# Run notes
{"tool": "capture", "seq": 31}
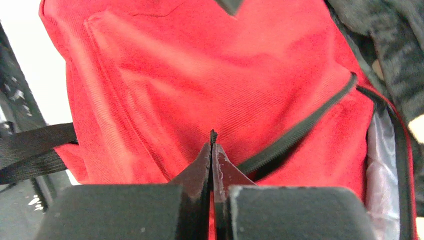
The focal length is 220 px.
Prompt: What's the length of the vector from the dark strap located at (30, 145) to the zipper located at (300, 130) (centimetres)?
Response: 23.1

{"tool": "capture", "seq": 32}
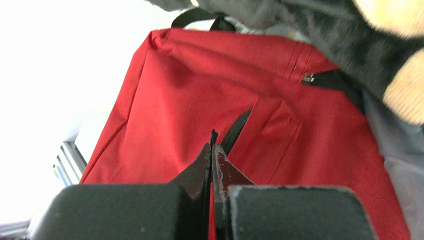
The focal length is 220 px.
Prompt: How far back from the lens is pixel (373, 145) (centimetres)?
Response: 17.7

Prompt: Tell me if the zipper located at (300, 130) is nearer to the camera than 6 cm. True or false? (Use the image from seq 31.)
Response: false

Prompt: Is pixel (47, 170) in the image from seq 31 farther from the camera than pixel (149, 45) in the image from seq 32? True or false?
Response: false

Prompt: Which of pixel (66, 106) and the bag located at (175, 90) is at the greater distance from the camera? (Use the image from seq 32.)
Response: pixel (66, 106)

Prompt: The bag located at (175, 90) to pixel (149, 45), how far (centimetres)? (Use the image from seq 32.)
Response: 9.3

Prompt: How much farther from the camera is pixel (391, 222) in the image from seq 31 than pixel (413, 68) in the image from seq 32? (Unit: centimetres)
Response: 9.4

